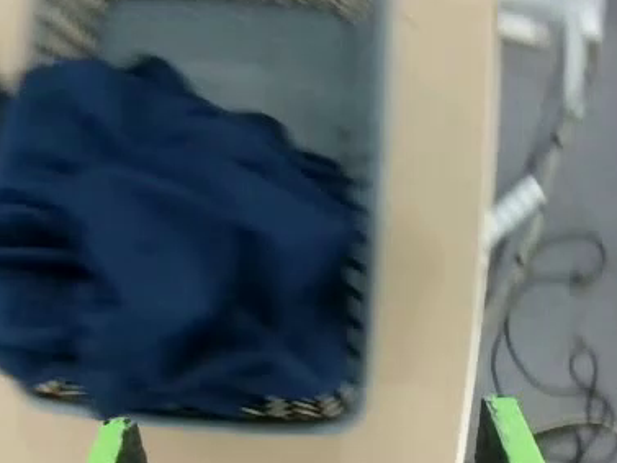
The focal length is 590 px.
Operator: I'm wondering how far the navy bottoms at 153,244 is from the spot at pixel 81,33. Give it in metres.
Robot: 0.230 m
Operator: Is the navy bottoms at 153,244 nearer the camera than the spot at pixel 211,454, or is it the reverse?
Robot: the navy bottoms at 153,244
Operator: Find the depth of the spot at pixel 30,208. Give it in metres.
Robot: 0.315 m
